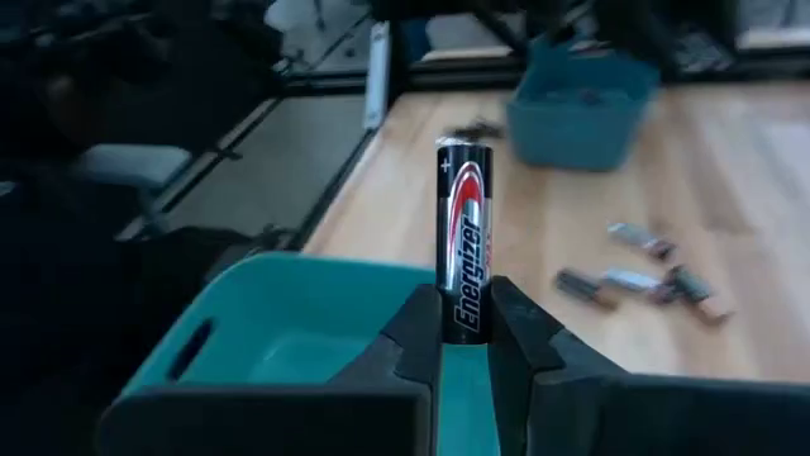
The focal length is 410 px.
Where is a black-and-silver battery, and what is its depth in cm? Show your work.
Pixel: (461, 217)
Endpoints: (437, 240), (490, 241)
Size in pixels = sqrt((490 - 437)^2 + (241 - 240)^2) = 53 px
Actual size ≈ 1.4 cm
Depth = focal length * actual size / size in pixels = 410 * 1.4 / 53 = 10.8 cm
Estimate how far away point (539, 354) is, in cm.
6.6
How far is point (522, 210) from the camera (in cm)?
40.6
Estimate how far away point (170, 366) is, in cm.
25.0
